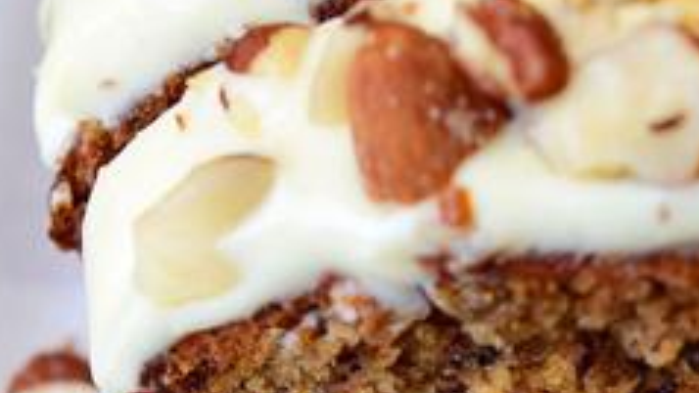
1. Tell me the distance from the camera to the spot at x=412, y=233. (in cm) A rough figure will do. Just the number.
28
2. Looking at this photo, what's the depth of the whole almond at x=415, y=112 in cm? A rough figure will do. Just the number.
28
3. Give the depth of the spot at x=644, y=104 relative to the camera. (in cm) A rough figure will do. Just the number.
28
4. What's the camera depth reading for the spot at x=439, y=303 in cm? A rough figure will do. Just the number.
29
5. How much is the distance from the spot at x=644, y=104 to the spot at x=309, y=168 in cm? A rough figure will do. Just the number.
3
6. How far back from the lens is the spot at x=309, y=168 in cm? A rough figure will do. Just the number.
29
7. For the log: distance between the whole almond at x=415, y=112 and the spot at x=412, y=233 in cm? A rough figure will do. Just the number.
1
